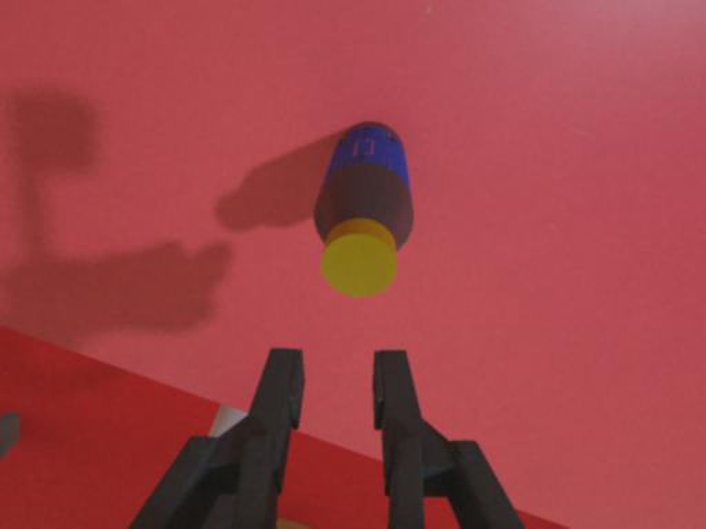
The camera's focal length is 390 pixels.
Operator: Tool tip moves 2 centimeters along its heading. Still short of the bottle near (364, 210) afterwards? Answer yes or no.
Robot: yes
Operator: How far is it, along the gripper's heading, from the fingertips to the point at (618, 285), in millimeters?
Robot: Only counting the approach direction, the point at (618, 285) is forward of the fingertip plane by 154 millimeters.
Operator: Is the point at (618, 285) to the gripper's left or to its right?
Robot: From the hand's current position, the point at (618, 285) is to the right.
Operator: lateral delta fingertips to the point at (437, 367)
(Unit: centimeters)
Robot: The left/right gap between the gripper fingers and the point at (437, 367) measures 8.5 centimeters to the right.
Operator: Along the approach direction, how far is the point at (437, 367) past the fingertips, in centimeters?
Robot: The approach-axis offset between the TCP and the point at (437, 367) is 15.9 centimeters.
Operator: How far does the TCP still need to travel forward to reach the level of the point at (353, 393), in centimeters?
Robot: To be level with the point at (353, 393), the gripper must still advance 16.2 centimeters.
